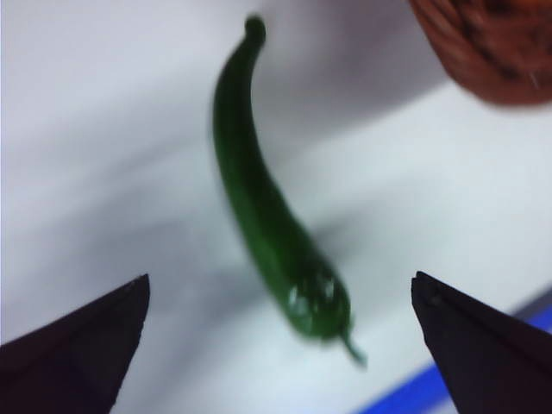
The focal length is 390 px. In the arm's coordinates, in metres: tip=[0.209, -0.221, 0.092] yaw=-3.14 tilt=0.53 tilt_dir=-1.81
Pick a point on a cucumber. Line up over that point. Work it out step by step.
Cucumber: pixel (263, 203)
Going straight down, the gripper lands at: (272, 283)
Error right in the picture ≈ -0.003 m
Error up in the picture ≈ 0.035 m
Picture right, in the arm's axes = (cos(yaw), sin(yaw)) = (cos(-3.14), sin(-3.14)) = (-1.000, -0.002)
Picture up, in the arm's axes = (-sin(yaw), cos(yaw)) = (0.002, -1.000)
Move = error right · picture right + error up · picture up = -0.003 · (-1.000, -0.002) + 0.035 · (0.002, -1.000) = (0.003, -0.035) m
Target = tip + move = (0.209, -0.221) + (0.003, -0.035) = (0.212, -0.256) m
Length of the move = √(0.003² + (-0.035)²) = 0.035 m
Lined up before moving (within 0.02 m)? 0.035 ≥ 0.02, so no
